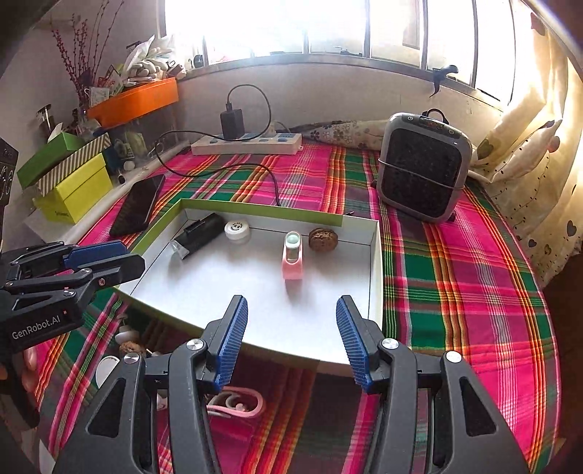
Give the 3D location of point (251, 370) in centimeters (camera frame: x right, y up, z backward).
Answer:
(-2.9, -9.7, -15.1)

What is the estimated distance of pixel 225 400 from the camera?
0.404 ft

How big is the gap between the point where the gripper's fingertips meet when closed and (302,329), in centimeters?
5.7

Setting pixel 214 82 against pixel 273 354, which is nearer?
pixel 273 354

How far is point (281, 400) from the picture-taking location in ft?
0.44

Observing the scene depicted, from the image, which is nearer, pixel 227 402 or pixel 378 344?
pixel 378 344

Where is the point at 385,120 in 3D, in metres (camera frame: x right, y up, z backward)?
(0.202, 0.260, -0.389)

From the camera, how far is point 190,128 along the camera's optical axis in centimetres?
57.2

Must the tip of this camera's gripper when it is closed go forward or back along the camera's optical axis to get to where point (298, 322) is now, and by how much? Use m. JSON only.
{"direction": "forward", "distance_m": 0.050}

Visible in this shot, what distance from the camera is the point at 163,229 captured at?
240mm

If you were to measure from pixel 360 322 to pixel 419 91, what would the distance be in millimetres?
541

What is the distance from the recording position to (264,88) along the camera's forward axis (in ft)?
1.50

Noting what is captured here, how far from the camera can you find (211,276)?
8.50 inches

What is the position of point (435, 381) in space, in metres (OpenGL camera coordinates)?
(0.055, -0.051, -0.059)

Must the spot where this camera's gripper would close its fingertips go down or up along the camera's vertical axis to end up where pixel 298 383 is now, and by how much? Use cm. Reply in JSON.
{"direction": "down", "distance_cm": 6.6}

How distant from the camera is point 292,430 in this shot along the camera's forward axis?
116mm

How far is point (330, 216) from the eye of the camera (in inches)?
8.92

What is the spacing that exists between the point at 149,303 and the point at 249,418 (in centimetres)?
14.8

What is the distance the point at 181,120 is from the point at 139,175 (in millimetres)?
236

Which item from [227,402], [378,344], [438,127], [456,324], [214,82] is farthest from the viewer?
[214,82]

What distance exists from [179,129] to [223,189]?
42.2cm

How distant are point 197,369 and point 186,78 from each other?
70.8 cm

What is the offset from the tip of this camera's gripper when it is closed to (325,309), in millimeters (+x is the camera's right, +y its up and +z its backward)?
(30, -20, -58)

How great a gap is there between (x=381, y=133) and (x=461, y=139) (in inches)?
9.72

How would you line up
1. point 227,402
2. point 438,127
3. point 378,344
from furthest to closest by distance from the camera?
1. point 438,127
2. point 227,402
3. point 378,344

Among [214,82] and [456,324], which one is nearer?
[456,324]

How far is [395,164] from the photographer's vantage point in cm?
24.9
